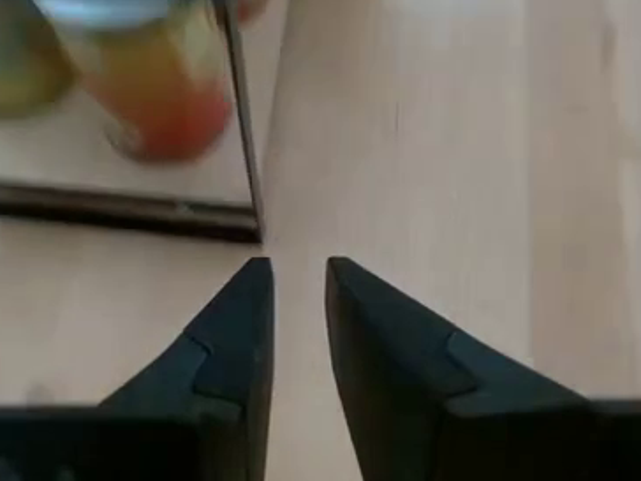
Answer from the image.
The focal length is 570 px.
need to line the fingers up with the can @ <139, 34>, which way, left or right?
Left
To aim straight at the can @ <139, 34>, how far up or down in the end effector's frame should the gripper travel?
Up 3.8 cm
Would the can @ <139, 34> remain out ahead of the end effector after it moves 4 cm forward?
Yes
